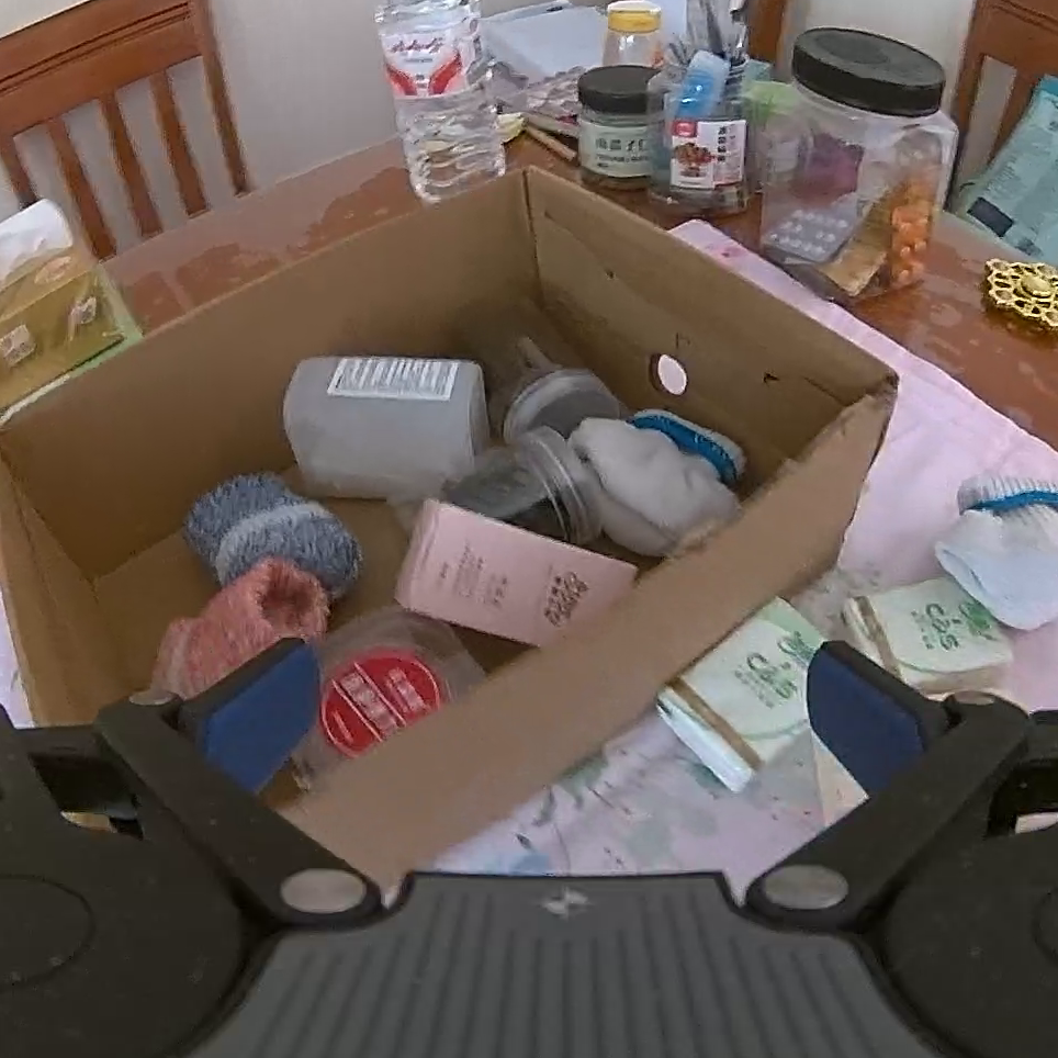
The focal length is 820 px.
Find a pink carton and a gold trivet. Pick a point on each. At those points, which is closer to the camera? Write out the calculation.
Pink carton: pixel (513, 574), depth ≈ 28.4 cm
Gold trivet: pixel (1034, 291), depth ≈ 46.9 cm
Compare the depths: 28.4 < 46.9
Closer: pink carton
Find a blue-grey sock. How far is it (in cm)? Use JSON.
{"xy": [271, 536], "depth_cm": 31.3}
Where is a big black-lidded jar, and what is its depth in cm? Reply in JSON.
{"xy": [858, 157], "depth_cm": 41.8}
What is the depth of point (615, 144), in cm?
56.8
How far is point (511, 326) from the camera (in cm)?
40.8
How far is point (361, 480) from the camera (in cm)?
36.7
